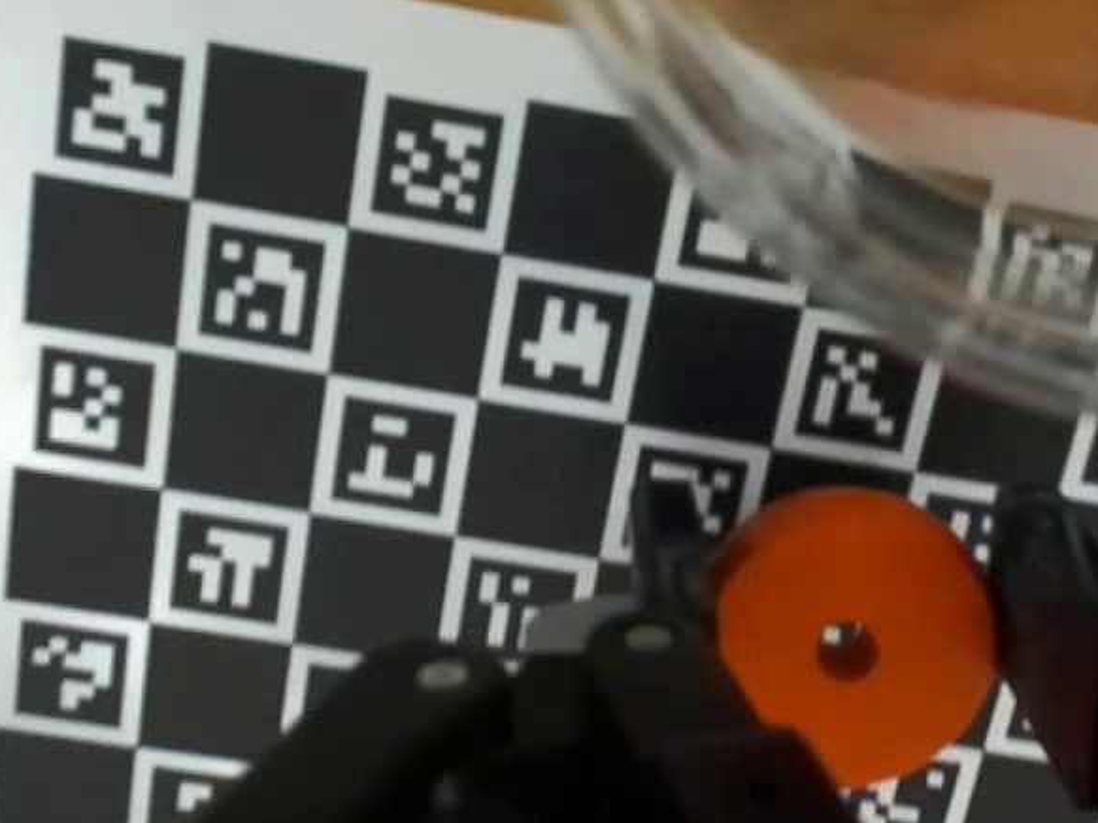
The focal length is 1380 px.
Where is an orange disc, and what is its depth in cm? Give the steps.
Position in the image: (878, 697)
Edge pixels: (763, 510), (951, 744)
Size in the image = sqrt((951 - 763)**2 + (744 - 510)**2) = 300 px
Real size ~ 3.5 cm
Distance = focal length * real size / size in the image = 1380 * 3.5 / 300 = 16.1 cm
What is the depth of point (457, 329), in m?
0.180
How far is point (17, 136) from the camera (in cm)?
17.3
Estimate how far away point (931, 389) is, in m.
0.184
